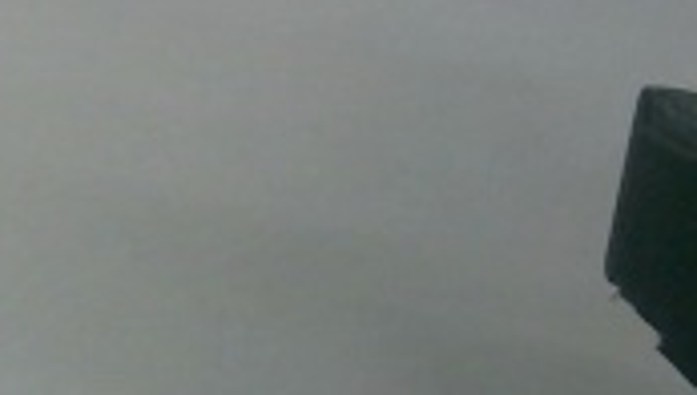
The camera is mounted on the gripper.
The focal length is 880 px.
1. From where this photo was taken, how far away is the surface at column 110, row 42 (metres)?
approx. 0.160 metres
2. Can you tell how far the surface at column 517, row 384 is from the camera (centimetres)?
approx. 13.4 centimetres
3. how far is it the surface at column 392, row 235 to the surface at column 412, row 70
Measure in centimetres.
approx. 3.1 centimetres
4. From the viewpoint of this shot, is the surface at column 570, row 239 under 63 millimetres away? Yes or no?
no
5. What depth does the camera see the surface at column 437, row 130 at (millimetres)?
approx. 152 millimetres
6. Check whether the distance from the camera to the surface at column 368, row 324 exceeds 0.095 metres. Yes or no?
yes
